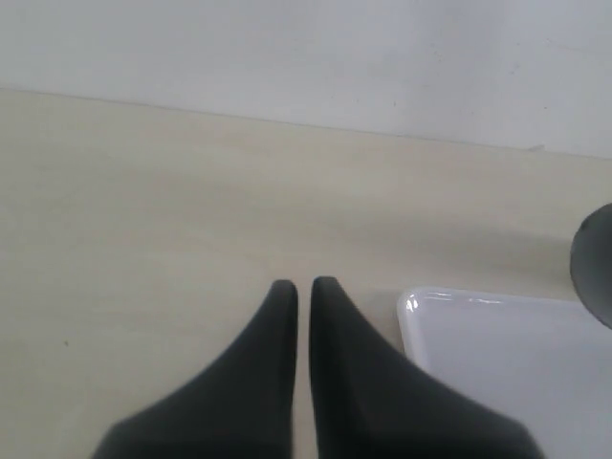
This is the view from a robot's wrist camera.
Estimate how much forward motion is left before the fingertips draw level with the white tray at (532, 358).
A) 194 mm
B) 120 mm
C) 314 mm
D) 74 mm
A
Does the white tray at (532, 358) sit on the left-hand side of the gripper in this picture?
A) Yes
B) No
B
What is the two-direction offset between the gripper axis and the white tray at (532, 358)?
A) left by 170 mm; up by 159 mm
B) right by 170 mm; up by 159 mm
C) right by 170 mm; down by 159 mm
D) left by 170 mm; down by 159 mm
C
